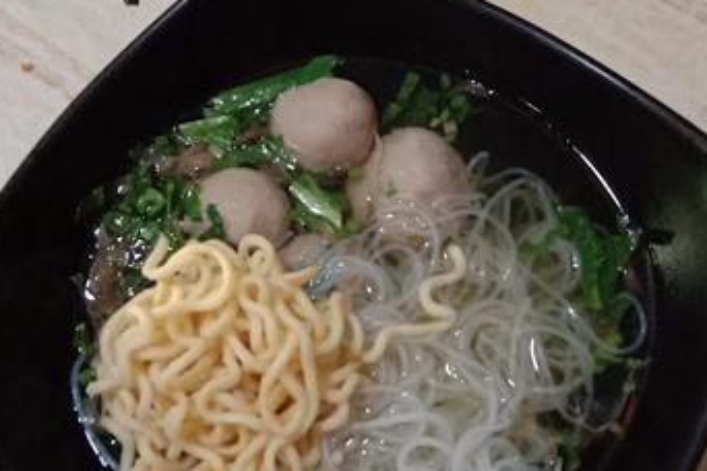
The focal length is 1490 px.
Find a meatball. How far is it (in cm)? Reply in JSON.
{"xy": [408, 172], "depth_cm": 36.8}
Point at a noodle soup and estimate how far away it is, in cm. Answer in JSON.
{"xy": [358, 335], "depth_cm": 35.4}
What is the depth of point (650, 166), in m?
0.365
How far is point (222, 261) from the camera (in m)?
0.350
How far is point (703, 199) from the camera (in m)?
0.353
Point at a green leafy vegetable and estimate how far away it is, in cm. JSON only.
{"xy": [251, 104], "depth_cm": 38.9}
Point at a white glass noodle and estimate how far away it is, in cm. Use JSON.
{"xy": [451, 403], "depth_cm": 36.0}
